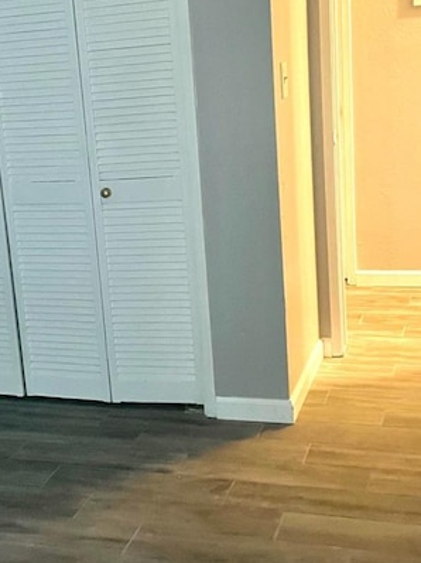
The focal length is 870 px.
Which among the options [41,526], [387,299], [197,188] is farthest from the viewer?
[387,299]

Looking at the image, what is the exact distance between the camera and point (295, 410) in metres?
3.16

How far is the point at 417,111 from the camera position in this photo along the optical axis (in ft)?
14.4

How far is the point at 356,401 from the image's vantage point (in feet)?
10.7

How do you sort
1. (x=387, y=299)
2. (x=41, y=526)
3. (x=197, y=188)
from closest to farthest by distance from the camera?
(x=41, y=526) → (x=197, y=188) → (x=387, y=299)

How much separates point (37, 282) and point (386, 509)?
1.52 meters

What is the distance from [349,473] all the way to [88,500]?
2.66 ft

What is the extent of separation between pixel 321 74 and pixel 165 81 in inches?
29.8

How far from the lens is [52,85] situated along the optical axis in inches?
120

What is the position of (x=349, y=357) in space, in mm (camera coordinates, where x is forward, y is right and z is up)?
(3686, 581, -314)

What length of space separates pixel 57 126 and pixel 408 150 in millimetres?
2077

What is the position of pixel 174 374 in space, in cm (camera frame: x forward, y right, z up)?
(324, -14, -34)

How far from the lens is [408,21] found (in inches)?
169

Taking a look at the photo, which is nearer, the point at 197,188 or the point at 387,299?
the point at 197,188

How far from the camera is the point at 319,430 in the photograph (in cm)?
304

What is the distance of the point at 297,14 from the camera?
3.20 metres

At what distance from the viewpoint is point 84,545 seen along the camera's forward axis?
7.99ft

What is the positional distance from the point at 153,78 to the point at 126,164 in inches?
12.6

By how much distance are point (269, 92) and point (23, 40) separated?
2.97 ft

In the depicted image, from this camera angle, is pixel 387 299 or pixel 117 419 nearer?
pixel 117 419

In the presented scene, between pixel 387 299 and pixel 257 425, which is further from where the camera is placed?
pixel 387 299

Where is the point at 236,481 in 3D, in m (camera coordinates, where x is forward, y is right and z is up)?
(2.73, 0.08, -0.62)

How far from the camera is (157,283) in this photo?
316 centimetres
